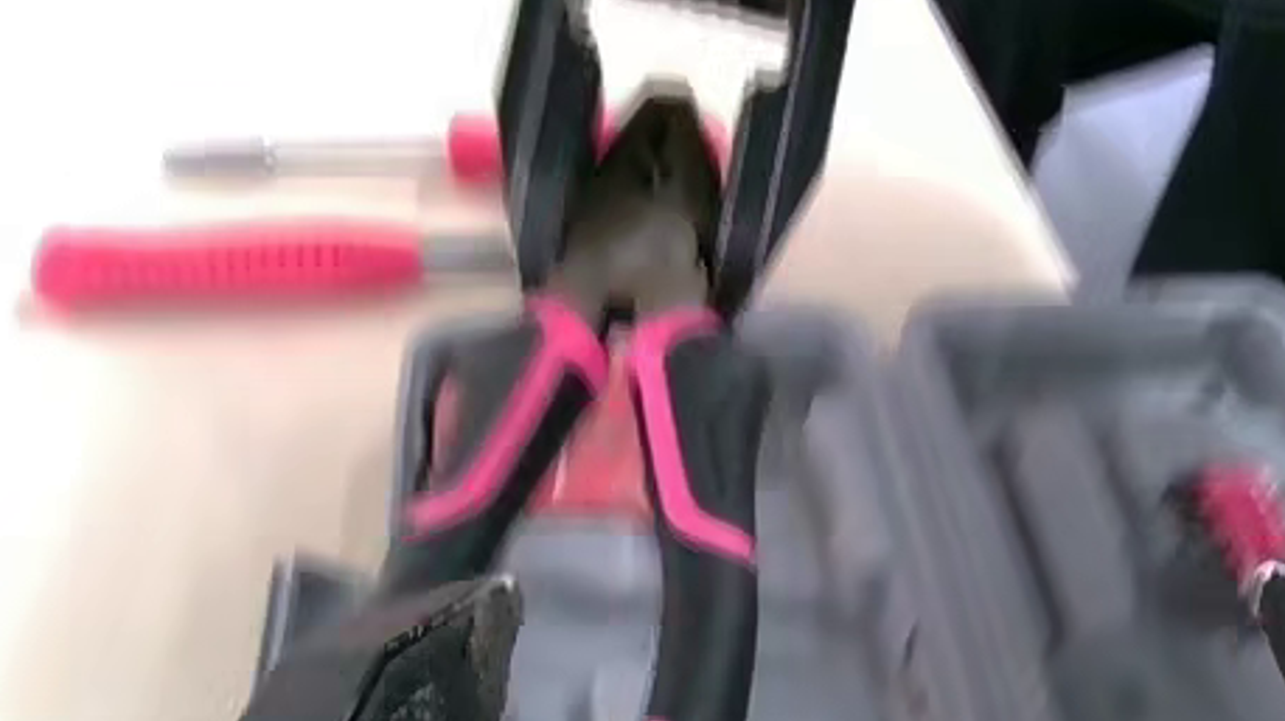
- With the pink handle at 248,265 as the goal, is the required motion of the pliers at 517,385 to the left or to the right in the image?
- left
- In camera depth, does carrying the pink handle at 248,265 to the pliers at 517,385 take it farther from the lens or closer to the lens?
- closer
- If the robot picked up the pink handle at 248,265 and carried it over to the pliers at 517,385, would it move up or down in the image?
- down
